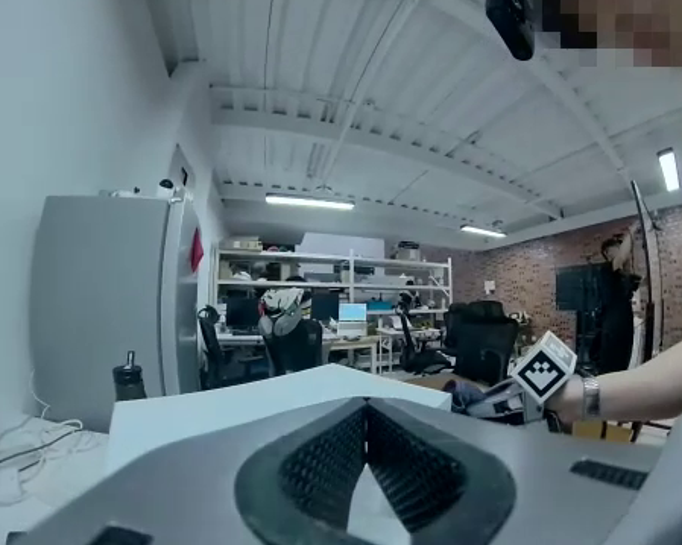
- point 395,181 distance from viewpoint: 3.194 m
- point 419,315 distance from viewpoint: 4.077 m
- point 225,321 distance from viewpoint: 2.789 m
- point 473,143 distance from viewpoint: 2.152 m
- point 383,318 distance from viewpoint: 3.593 m
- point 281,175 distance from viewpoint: 3.140 m
